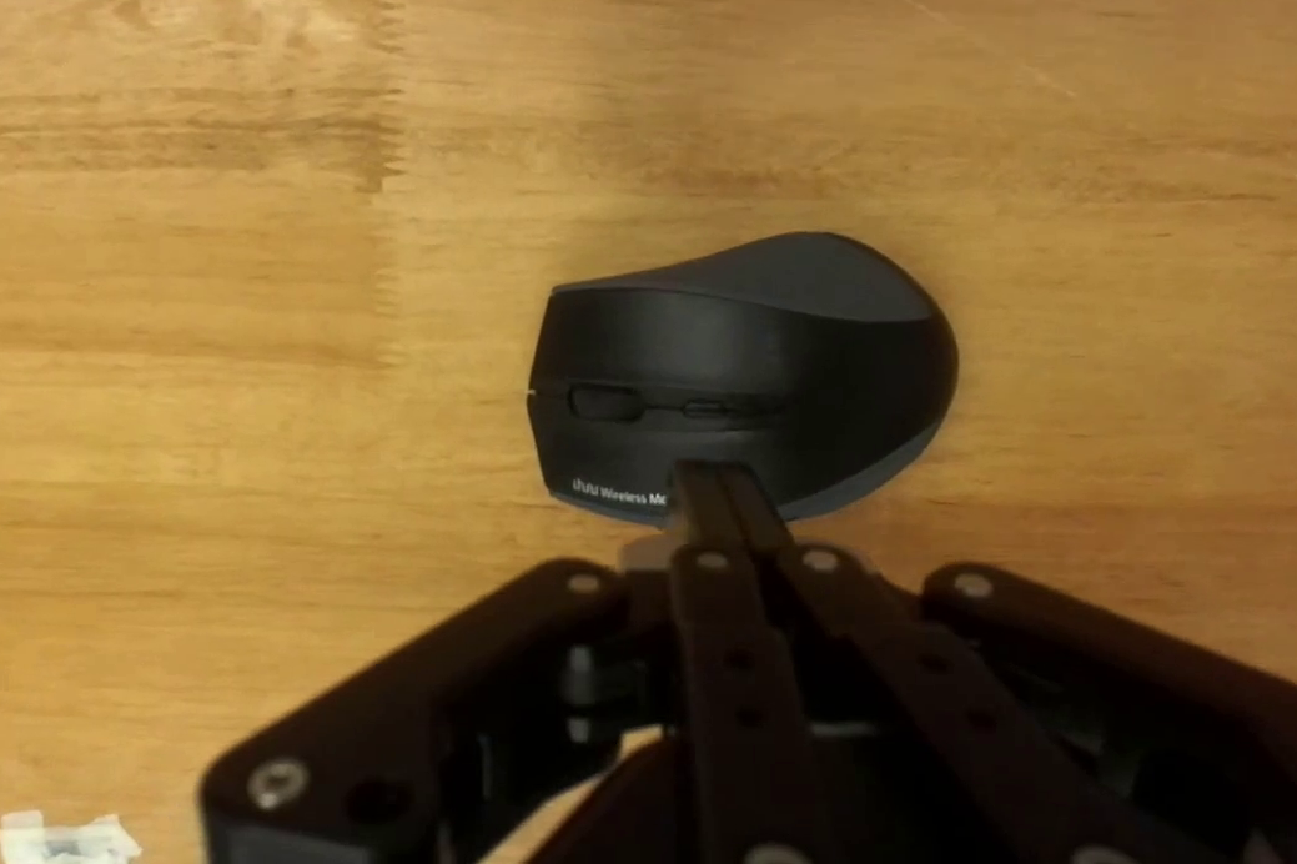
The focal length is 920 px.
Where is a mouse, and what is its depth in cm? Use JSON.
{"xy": [712, 340], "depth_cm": 20.6}
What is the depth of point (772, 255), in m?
0.217
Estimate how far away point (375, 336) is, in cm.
24.2
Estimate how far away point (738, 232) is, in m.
0.233
